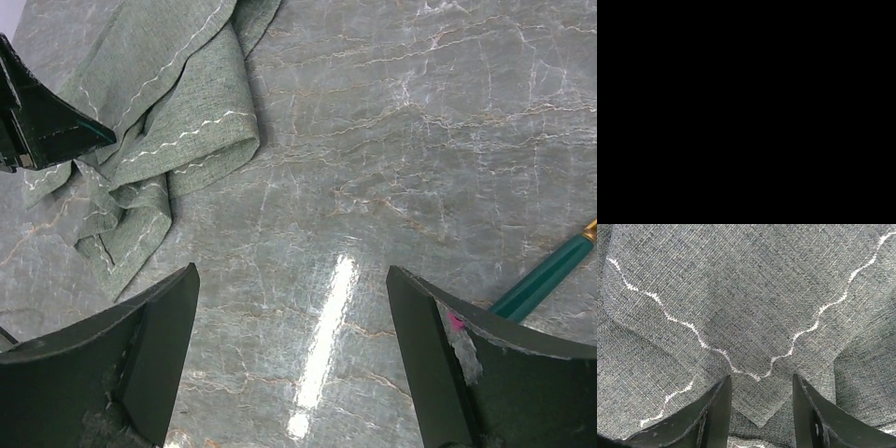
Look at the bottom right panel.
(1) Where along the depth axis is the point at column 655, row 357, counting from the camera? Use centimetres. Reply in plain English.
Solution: Relative to the camera, the point at column 655, row 357 sits at a depth of 16.9 cm.
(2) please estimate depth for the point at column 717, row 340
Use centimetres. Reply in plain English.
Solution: Along the camera's viewing axis, the point at column 717, row 340 is 16.1 cm out.
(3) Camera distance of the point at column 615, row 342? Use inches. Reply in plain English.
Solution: The distance from the camera to the point at column 615, row 342 is 6.6 in.
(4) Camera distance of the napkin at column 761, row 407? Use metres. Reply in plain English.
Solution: In camera coordinates, the napkin at column 761, row 407 has a depth of 0.172 m.
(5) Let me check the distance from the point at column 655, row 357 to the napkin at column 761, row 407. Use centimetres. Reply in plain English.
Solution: The point at column 655, row 357 and the napkin at column 761, row 407 sit about 7.1 cm from each other.
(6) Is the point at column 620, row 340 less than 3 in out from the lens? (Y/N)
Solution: N
